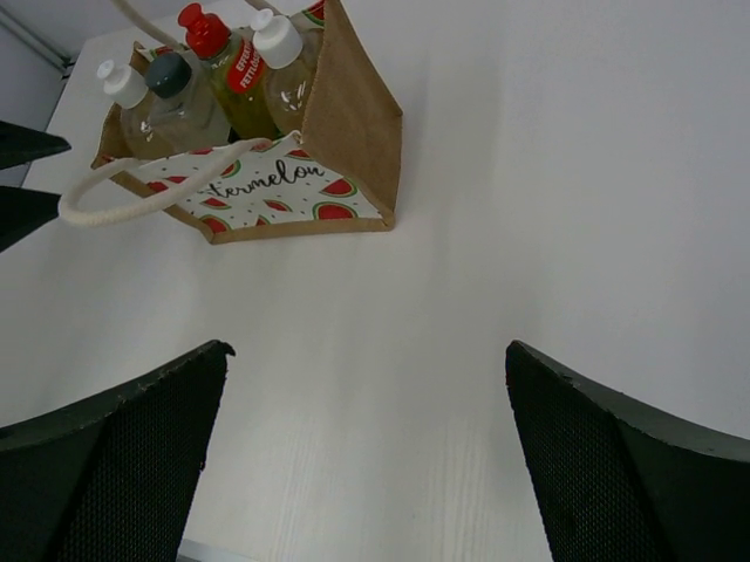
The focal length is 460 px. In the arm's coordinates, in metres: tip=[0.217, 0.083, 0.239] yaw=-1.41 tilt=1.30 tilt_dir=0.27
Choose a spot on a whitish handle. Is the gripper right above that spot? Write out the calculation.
Whitish handle: pixel (131, 211)
Spot straight below the gripper: (479, 425)
Offset right in the image ≈ -0.164 m
Offset up in the image ≈ 0.109 m
Image right, in the arm's axes = (cos(yaw), sin(yaw)) = (cos(-1.41), sin(-1.41)) = (0.160, -0.987)
Image up, in the arm's axes = (-sin(yaw), cos(yaw)) = (0.987, 0.160)
Move = offset right * image right + offset up * image up = -0.164 * (0.160, -0.987) + 0.109 * (0.987, 0.160) = (0.081, 0.179) m
Goal = tip + move = (0.217, 0.083) + (0.081, 0.179) = (0.298, 0.262) m
Distance to move = sqrt(0.081^2 + 0.179^2) = 0.196 m
Lined up (within 0.02 m)? 0.196 >= 0.02, so no
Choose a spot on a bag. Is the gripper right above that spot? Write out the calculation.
Bag: pixel (353, 117)
Spot straight below the gripper: (479, 425)
Offset right in the image ≈ -0.066 m
Offset up in the image ≈ 0.236 m
Image right, in the arm's axes = (cos(yaw), sin(yaw)) = (cos(-1.41), sin(-1.41)) = (0.160, -0.987)
Image up, in the arm's axes = (-sin(yaw), cos(yaw)) = (0.987, 0.160)
Move = offset right * image right + offset up * image up = -0.066 * (0.160, -0.987) + 0.236 * (0.987, 0.160) = (0.222, 0.103) m
Goal = tip + move = (0.217, 0.083) + (0.222, 0.103) = (0.439, 0.186) m
Distance to move = sqrt(0.222^2 + 0.103^2) = 0.245 m
Lined up (within 0.02 m)? 0.245 >= 0.02, so no
